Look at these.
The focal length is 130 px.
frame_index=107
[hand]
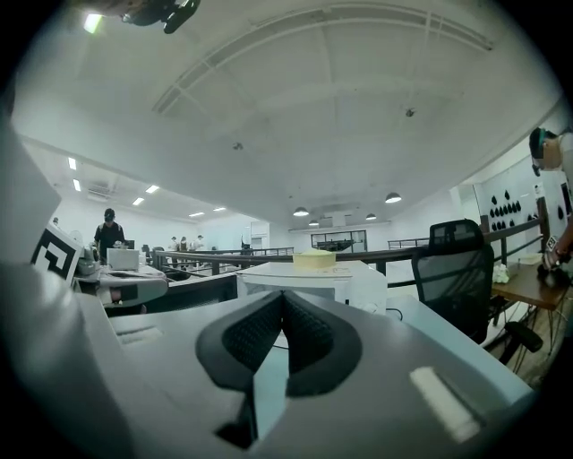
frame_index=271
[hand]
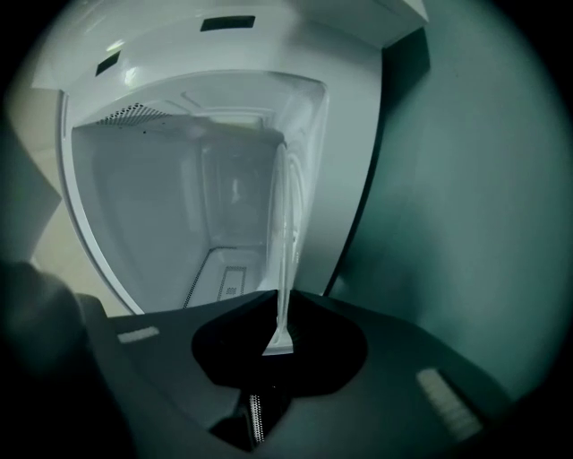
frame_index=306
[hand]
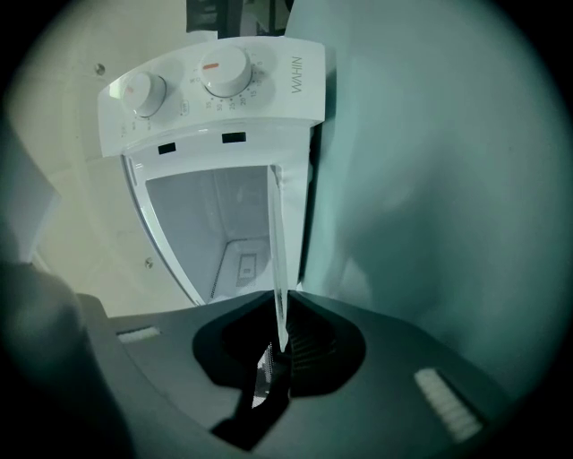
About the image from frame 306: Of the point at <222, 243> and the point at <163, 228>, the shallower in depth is the point at <163, 228>.
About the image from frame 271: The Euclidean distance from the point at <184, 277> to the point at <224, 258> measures 0.13 m.
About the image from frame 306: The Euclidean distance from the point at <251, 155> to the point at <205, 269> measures 0.29 m.
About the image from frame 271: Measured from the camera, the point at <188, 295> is 0.23 m away.
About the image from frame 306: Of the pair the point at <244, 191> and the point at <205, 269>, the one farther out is the point at <244, 191>.
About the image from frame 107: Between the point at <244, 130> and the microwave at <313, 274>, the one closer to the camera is the microwave at <313, 274>.
